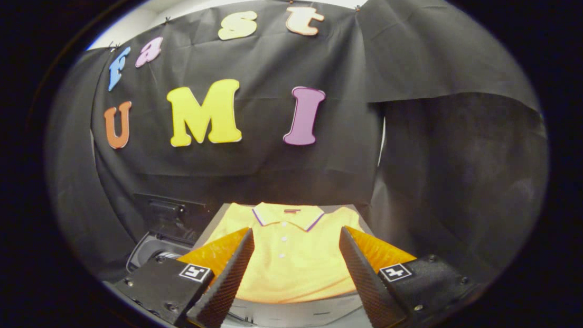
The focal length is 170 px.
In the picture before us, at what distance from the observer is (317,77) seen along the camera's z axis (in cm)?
59.8

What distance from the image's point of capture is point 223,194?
2.672 feet

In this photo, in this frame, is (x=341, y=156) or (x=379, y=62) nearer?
(x=379, y=62)

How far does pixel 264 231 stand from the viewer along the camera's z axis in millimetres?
299

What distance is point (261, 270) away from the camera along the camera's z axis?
0.206 metres

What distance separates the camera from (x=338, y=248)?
242mm

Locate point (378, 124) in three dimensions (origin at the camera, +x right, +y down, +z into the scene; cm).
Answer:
(35.7, -18.6, 62.1)

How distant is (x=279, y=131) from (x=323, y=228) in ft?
1.607

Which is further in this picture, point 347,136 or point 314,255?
point 347,136

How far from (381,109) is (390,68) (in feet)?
0.716

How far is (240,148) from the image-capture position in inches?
27.67

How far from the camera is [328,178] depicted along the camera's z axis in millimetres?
761

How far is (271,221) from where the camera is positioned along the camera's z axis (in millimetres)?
331

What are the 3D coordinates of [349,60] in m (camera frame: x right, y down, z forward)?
(0.241, -0.505, 0.559)

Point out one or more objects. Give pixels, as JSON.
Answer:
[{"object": "washing machine", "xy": [160, 241]}]

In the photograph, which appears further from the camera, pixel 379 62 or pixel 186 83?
pixel 186 83

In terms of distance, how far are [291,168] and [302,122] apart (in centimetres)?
23.3

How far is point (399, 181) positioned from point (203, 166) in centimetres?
86.1
